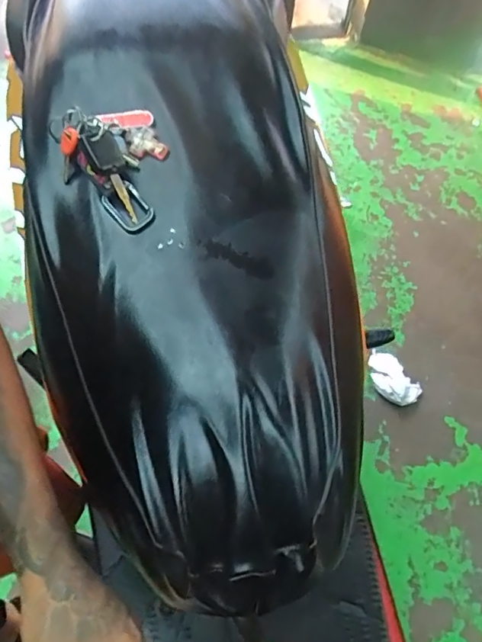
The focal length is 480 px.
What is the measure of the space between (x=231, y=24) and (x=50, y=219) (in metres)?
0.29

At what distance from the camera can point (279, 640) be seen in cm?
70.3

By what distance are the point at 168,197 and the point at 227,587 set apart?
34.0 cm

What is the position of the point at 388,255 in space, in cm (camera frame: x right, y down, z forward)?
(48.5, -21.7, 158.2)

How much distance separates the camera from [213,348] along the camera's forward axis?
0.39 metres

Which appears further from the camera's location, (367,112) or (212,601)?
(367,112)

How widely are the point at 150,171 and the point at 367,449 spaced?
105.1cm

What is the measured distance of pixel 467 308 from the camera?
1453mm

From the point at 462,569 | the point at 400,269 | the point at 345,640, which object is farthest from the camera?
the point at 400,269

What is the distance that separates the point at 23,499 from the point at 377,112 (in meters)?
1.97

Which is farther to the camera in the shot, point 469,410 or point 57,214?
point 469,410

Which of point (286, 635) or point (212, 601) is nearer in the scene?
point (212, 601)

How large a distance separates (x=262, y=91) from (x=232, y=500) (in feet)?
1.33

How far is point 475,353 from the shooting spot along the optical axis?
1.40 meters

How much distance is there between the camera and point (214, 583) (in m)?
0.37

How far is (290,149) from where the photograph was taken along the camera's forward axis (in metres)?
0.49

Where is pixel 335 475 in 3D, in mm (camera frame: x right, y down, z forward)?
(81, 132, 412)

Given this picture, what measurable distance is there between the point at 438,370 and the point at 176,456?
3.850ft

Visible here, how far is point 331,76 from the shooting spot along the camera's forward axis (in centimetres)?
201.7

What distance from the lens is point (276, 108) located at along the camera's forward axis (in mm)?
501

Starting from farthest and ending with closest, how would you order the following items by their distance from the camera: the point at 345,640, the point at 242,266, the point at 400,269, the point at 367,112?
the point at 367,112 > the point at 400,269 > the point at 345,640 > the point at 242,266

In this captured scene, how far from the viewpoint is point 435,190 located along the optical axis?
1710 millimetres

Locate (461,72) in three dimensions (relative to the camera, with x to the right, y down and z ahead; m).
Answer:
(0.813, -0.915, 1.772)
